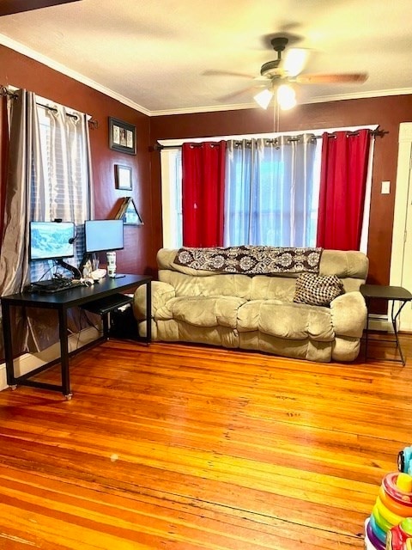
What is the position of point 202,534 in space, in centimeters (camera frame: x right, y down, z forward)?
(-1, 106, 162)

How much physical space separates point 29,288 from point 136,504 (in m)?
1.90

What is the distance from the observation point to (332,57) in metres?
3.18

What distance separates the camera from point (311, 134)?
4281 mm

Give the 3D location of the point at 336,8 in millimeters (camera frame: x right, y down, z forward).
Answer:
(781, -1589, 2379)

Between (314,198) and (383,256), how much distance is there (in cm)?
97

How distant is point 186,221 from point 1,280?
2413mm

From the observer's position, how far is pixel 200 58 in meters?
3.16

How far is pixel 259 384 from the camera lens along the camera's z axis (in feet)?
10.0

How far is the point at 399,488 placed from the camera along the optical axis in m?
1.32

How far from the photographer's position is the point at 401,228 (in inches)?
166

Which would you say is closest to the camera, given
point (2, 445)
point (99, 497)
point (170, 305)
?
point (99, 497)

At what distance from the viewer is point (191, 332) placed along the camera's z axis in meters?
3.90

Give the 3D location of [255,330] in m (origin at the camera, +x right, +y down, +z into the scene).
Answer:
(0.45, 0.51, 3.66)

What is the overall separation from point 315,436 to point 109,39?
2987 mm

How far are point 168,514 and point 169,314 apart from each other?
2315 mm

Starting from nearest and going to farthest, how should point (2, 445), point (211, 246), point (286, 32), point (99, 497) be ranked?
point (99, 497) → point (2, 445) → point (286, 32) → point (211, 246)

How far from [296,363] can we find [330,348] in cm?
32

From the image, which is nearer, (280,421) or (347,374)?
(280,421)

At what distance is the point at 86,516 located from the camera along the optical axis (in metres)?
1.72

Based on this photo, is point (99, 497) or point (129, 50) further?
point (129, 50)

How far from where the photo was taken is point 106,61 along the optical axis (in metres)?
3.26

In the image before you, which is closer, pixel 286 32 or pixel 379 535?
pixel 379 535
